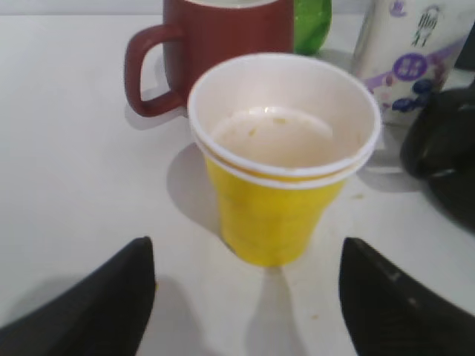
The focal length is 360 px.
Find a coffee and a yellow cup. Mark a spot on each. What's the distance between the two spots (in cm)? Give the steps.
Coffee: at (284, 137), depth ≈ 17.0 cm
Yellow cup: at (272, 207), depth ≈ 13.4 cm
Difference in the image plane ≈ 3.0 cm
Depth difference = 17.0 − 13.4 = 3.6 cm
Distance = √(difference in the image plane² + depth difference²) = √(3.0² + 3.6²) = 4.7 cm
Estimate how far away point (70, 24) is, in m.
0.347
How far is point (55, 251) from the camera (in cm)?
18.4
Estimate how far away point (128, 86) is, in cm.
21.6
